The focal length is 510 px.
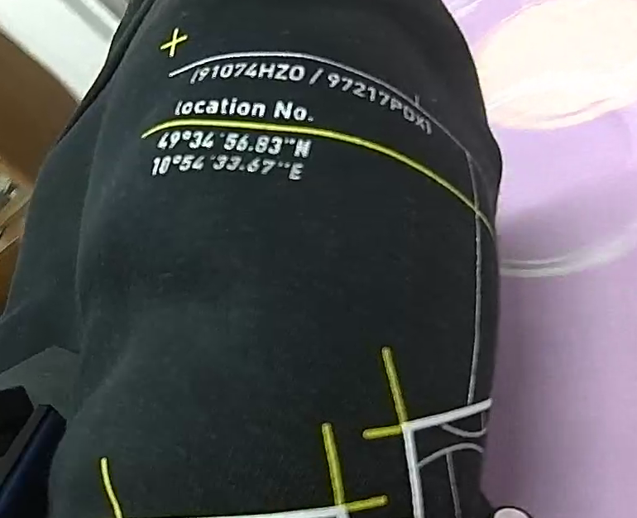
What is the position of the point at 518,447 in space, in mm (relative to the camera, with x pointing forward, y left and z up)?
(168, -76, -66)

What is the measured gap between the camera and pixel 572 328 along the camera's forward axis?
7.28 inches

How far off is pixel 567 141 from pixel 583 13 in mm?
133

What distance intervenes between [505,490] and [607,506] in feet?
0.129

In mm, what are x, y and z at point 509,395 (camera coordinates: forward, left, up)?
(184, -76, -51)

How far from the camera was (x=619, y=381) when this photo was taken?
6.29 inches

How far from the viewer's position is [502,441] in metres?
0.173

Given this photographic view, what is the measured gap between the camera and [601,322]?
0.586 feet

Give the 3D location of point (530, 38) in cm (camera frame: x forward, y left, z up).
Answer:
(31.5, -15.6, 15.4)

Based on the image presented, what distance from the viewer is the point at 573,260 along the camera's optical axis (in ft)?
0.665

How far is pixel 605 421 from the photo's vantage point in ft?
0.505

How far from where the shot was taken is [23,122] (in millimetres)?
1196

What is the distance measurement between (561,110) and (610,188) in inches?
2.70

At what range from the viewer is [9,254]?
1175mm

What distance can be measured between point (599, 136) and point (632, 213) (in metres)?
0.056

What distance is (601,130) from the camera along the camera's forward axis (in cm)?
23.4

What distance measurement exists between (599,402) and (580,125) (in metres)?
0.152

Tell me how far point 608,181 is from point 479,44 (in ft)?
0.590
